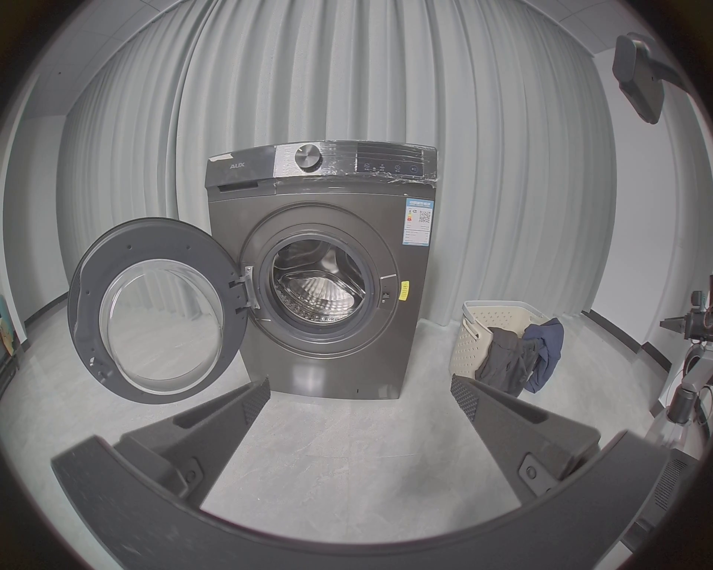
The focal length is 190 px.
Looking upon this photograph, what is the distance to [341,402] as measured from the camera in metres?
0.67

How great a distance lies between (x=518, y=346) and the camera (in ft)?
1.62

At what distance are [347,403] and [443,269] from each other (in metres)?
0.86

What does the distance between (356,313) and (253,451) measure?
57.1 centimetres

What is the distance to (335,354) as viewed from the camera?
1.923ft

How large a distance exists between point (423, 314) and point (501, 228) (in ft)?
2.41

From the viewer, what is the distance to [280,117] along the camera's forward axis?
2.416ft

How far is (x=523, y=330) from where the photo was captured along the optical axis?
0.72m

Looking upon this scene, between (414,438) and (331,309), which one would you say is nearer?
(414,438)

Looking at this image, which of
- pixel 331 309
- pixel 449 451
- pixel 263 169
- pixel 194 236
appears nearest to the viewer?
pixel 194 236

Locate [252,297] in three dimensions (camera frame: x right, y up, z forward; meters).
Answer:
(-0.302, -0.036, 0.525)

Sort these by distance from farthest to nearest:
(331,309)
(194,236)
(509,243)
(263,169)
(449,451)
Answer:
(509,243) → (331,309) → (449,451) → (263,169) → (194,236)

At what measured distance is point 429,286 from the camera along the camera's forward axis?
1152 millimetres

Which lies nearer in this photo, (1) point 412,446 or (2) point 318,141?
(2) point 318,141

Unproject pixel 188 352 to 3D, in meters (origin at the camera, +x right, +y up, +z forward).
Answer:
(-0.917, -0.371, 0.820)

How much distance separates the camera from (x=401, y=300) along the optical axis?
50.9 cm

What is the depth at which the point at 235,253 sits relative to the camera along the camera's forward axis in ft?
1.56

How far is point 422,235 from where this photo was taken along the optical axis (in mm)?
443

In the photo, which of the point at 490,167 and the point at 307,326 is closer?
the point at 307,326

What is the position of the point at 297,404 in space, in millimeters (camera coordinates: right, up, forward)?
(-225, -461, 653)

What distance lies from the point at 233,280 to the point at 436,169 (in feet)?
1.83

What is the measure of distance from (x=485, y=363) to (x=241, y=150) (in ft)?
3.01

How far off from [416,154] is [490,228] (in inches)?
32.62
